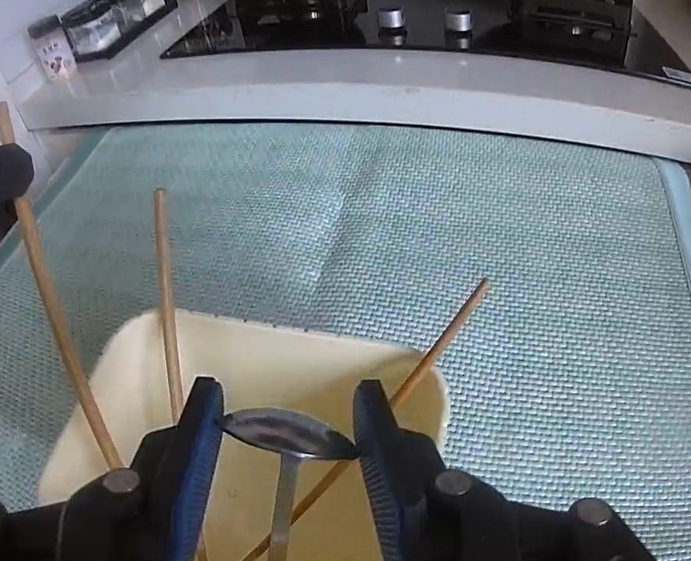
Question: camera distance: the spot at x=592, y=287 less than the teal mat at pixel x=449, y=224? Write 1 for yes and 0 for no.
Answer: 1

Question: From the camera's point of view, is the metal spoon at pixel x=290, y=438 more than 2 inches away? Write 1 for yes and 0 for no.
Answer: 1

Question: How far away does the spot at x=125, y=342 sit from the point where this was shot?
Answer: The camera is 0.220 meters from the spot at x=125, y=342.

